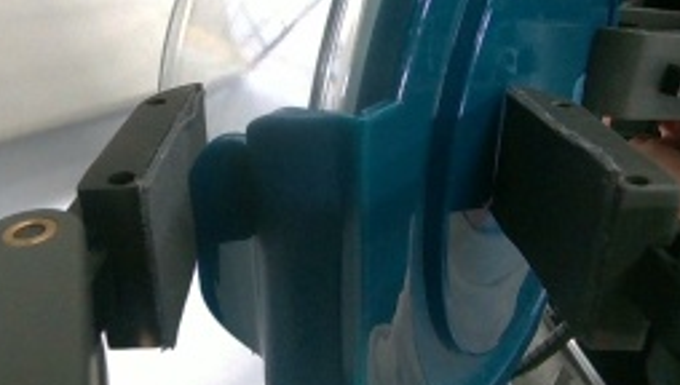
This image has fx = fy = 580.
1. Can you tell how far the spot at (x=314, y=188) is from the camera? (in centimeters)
8.7 cm
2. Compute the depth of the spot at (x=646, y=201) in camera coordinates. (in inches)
3.1 in
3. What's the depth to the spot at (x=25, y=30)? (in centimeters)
32.2 cm
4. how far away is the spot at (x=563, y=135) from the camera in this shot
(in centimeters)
9.1 cm
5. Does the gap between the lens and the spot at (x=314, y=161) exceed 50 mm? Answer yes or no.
yes
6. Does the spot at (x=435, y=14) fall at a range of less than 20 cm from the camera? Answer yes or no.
yes
